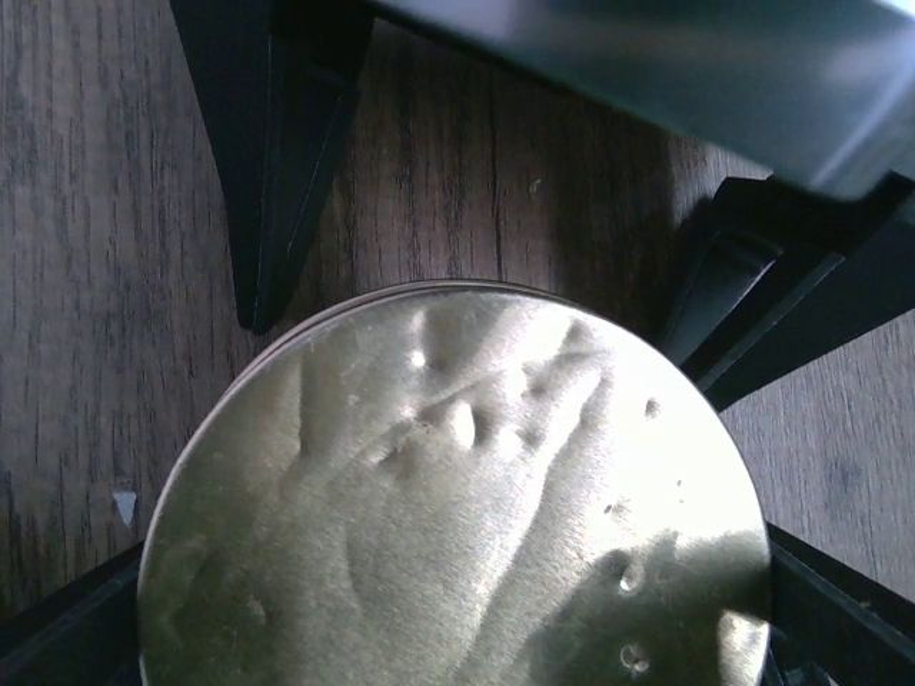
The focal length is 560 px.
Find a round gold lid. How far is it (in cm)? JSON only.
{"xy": [459, 485], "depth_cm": 7.1}
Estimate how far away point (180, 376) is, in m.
0.13
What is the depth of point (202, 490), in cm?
6.7
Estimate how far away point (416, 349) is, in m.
0.07
